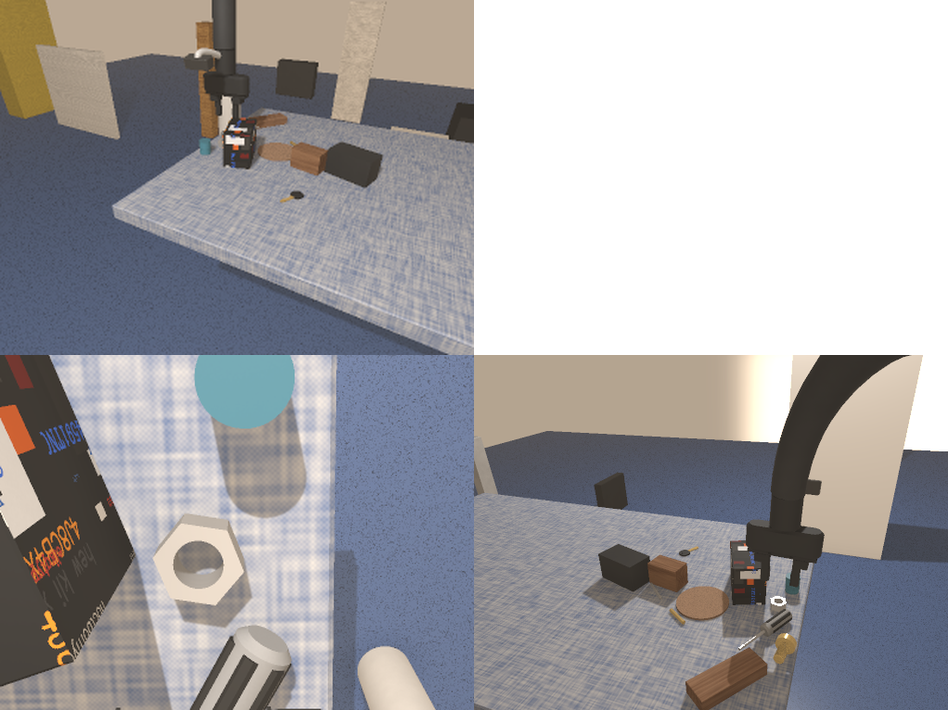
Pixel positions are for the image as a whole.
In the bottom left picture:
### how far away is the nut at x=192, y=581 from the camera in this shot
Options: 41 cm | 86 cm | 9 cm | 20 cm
20 cm

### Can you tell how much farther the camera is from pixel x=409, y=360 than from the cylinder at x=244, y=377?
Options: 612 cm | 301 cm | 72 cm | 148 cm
72 cm

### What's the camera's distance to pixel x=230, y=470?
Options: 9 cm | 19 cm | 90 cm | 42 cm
19 cm

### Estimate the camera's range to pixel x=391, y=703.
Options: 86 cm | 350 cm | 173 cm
86 cm

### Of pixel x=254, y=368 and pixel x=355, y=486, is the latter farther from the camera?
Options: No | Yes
Yes

